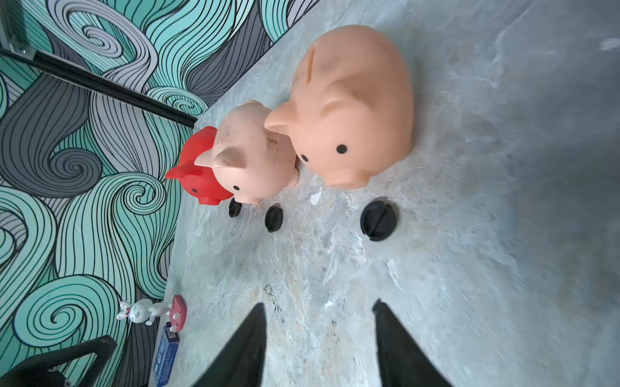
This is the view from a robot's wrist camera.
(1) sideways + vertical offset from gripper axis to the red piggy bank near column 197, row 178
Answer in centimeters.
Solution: Left 18cm; down 4cm.
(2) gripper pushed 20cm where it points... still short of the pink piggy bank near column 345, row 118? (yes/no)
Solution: No.
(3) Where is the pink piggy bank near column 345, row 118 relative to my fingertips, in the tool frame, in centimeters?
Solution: Right 2cm; up 6cm; forward 8cm.
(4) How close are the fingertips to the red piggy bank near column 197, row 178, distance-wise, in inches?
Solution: 12in.
